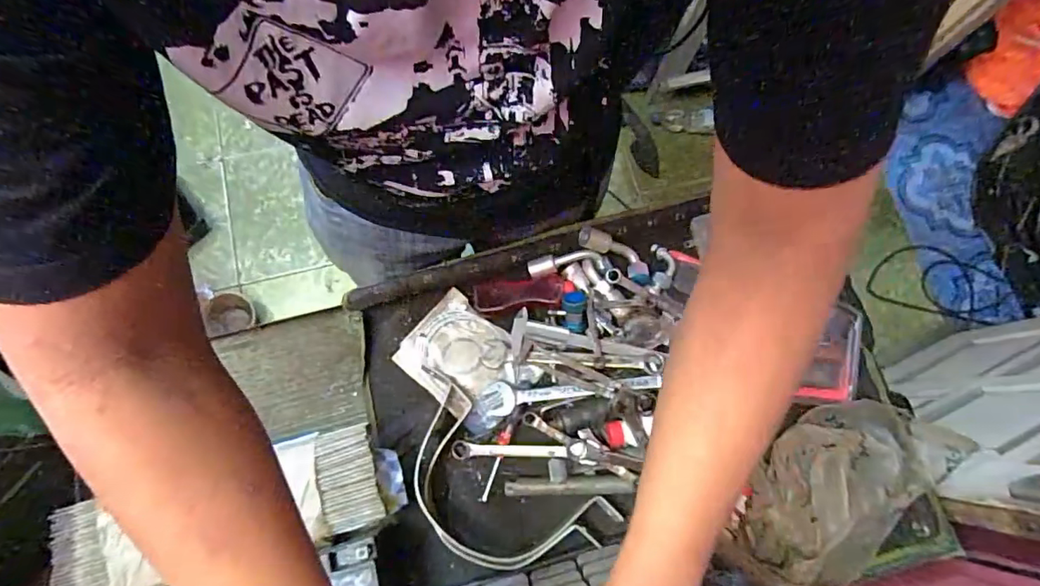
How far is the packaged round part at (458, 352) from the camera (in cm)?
67.3
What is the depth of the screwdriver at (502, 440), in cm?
64.9
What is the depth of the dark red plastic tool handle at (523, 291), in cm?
68.6
